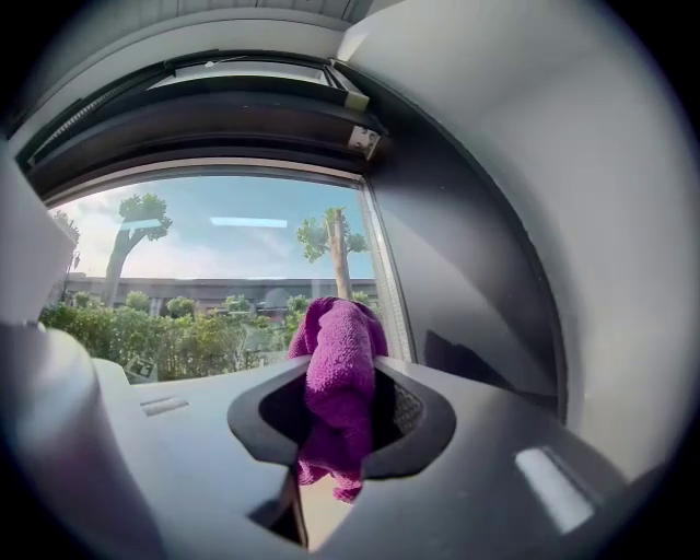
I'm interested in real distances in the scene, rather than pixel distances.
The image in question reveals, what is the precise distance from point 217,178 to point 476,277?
343 millimetres

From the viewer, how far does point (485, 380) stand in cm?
9.0

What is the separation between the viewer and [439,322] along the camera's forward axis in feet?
0.434

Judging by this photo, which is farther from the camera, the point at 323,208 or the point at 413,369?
the point at 323,208

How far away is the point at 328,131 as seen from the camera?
0.197 metres

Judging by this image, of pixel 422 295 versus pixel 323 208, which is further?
pixel 323 208

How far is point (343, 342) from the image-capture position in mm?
81

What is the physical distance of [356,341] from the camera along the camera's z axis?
0.273 ft

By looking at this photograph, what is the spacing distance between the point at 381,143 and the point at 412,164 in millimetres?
85

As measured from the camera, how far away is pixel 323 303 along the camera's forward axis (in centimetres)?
11.2

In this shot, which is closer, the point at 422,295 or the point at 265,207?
the point at 422,295

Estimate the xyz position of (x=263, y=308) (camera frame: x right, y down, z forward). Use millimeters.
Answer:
(-97, 38, 177)

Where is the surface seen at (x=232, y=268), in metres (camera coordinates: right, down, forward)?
(-0.139, -0.009, 0.177)

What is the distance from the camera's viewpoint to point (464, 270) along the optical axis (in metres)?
0.115

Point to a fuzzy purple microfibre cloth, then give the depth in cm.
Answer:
[340, 373], 6.9 cm

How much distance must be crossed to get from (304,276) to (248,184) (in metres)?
0.167

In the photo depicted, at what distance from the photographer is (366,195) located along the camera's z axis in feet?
0.778

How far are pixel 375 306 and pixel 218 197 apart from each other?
269 millimetres
